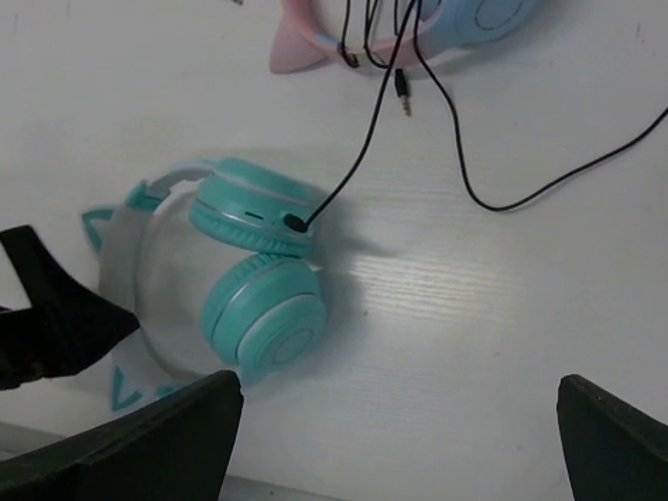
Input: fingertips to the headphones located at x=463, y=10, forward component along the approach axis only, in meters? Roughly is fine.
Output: About 0.27 meters.
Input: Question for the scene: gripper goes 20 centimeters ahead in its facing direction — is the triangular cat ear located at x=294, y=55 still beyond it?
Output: Yes.
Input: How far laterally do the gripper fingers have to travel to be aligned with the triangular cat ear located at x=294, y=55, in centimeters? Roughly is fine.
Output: Left 9 centimeters.
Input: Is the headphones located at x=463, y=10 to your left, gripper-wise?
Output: No.
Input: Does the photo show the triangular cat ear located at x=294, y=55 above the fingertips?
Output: Yes.
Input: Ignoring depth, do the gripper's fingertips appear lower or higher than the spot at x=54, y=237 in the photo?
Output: Lower.
